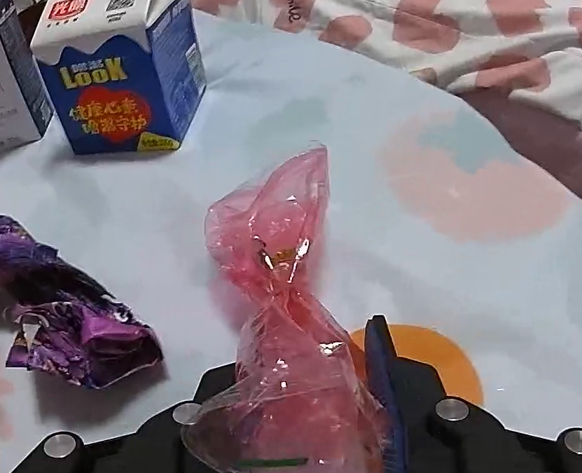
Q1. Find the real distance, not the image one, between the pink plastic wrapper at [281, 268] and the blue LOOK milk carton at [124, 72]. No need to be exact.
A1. approximately 14 cm

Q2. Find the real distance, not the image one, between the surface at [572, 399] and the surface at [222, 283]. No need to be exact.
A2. approximately 14 cm

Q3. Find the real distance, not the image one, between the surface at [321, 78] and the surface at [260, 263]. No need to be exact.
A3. approximately 16 cm

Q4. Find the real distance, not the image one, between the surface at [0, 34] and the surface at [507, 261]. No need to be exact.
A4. approximately 29 cm

